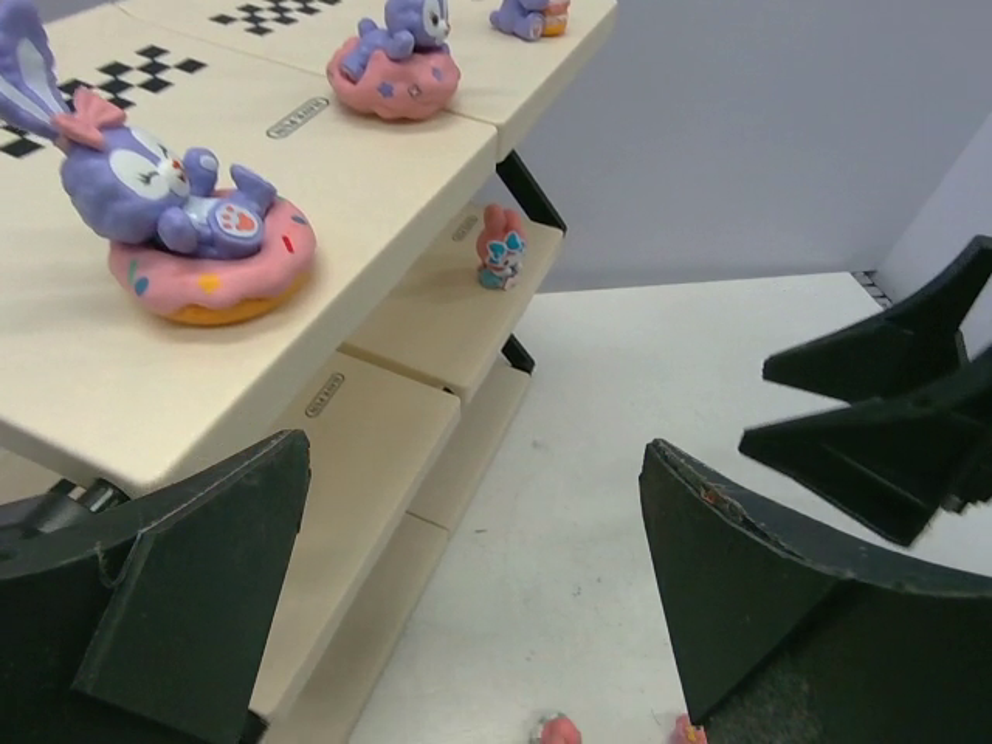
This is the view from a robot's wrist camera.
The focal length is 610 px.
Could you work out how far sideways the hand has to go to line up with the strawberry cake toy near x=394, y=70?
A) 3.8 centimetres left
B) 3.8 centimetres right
A

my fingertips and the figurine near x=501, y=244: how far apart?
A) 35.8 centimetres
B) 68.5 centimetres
A

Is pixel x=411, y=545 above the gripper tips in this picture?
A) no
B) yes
A

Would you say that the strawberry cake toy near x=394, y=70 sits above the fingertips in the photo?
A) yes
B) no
A

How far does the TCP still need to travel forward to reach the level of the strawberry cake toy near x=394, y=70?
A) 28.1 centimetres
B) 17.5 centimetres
B

